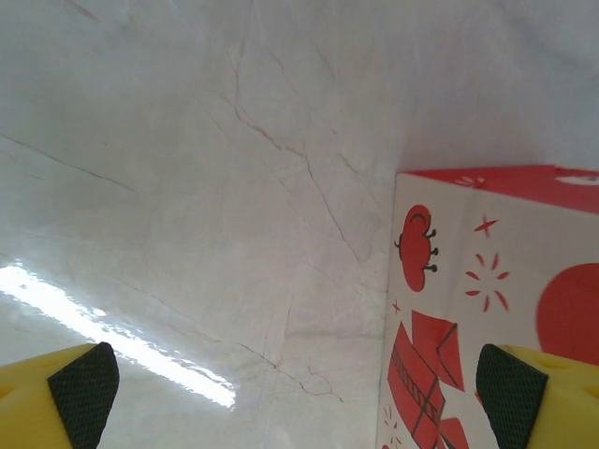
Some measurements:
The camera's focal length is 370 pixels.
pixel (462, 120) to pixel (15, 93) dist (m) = 0.191
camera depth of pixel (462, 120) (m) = 0.188
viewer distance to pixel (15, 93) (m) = 0.118
